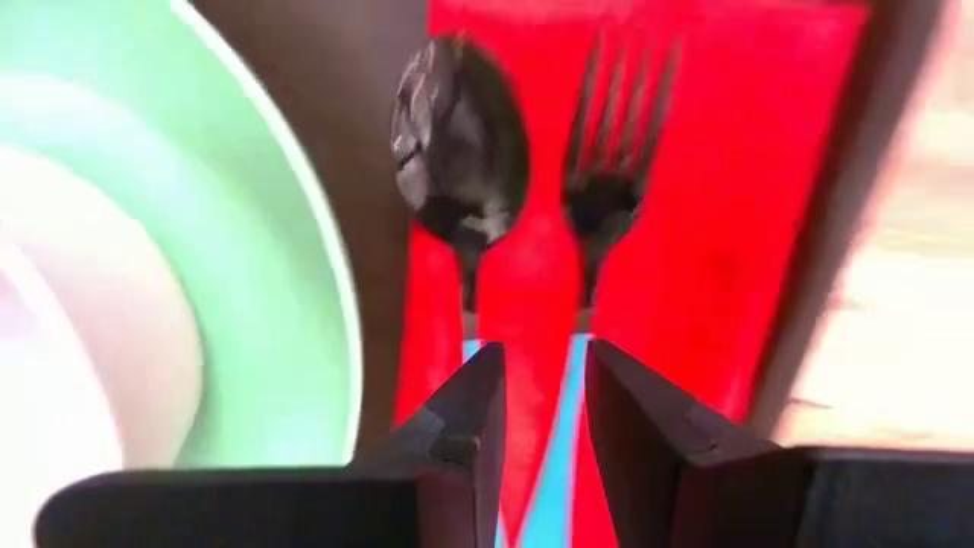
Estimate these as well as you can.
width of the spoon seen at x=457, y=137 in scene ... 0.040 m.
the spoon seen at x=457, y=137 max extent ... 0.088 m.
